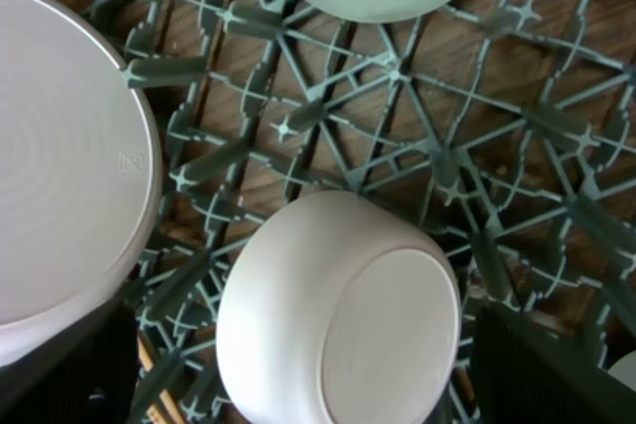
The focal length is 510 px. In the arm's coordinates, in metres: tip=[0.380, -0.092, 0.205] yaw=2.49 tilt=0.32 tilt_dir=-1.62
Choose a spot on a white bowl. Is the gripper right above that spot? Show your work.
White bowl: pixel (340, 315)
Where the gripper would land: (369, 149)
Gap right in the picture ≈ -0.003 m
Gap up in the picture ≈ -0.046 m
Picture right, in the arm's axes = (cos(yaw), sin(yaw)) = (cos(2.49), sin(2.49)) = (-0.795, 0.606)
Picture up, in the arm's axes = (-sin(yaw), cos(yaw)) = (-0.606, -0.795)
Move = gap right · picture right + gap up · picture up = -0.003 · (-0.795, 0.606) + (-0.046) · (-0.606, -0.795) = (0.030, 0.035) m
Goal = tip + move = (0.380, -0.092) + (0.030, 0.035) = (0.410, -0.057) m
Distance to move = √(0.030² + 0.035²) = 0.046 m
Lined up (within 0.02 m)? 0.046 ≥ 0.02, so no
